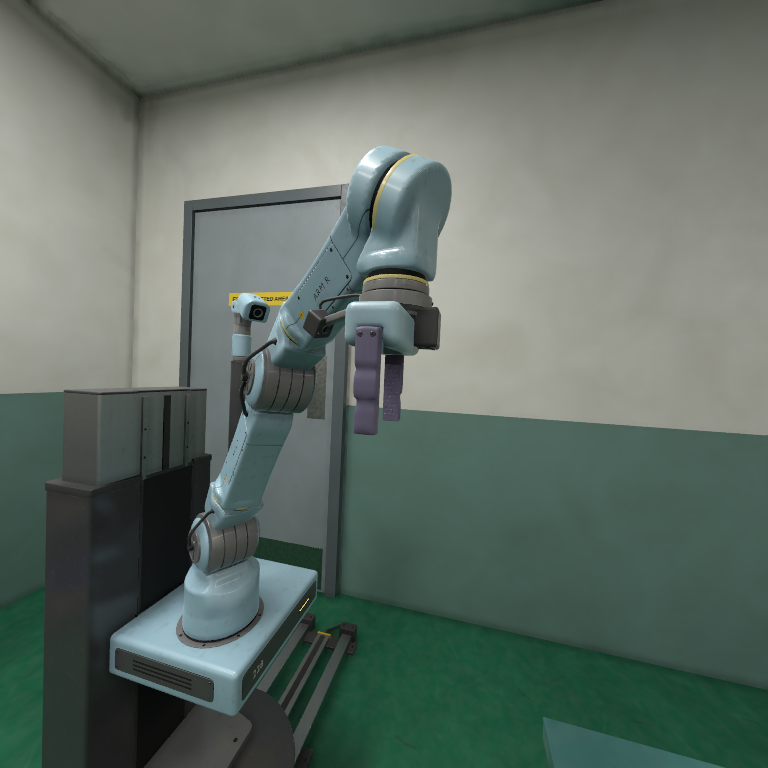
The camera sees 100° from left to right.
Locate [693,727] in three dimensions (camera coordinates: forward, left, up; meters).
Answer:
(1.113, -1.069, -1.186)

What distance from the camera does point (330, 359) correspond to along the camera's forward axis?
1666mm

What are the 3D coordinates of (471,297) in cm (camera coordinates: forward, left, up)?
(152.2, -41.3, 40.8)

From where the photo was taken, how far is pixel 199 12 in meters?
1.49

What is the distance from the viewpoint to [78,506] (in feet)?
1.95

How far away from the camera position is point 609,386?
138.7 centimetres

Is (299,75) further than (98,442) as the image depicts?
Yes

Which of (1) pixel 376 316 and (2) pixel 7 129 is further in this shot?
(2) pixel 7 129

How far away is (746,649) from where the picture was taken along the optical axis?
1.28 metres

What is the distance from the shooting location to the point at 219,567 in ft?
2.10

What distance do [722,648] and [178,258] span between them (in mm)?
3234

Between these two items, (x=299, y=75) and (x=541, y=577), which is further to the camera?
(x=299, y=75)

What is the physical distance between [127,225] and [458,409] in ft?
7.36

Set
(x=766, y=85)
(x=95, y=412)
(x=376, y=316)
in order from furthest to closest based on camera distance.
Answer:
(x=766, y=85), (x=95, y=412), (x=376, y=316)

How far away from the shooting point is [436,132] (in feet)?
5.09

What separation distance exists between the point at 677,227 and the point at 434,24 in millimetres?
1421

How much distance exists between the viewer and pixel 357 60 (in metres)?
1.64

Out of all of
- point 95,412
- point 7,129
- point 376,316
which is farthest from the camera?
point 7,129

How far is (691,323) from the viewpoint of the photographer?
1.31 meters

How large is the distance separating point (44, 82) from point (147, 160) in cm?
47.1

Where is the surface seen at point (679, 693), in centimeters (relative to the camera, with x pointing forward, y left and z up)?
(123.5, -113.2, -118.6)

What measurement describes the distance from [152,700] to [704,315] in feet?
7.05

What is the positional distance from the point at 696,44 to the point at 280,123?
1.88 meters
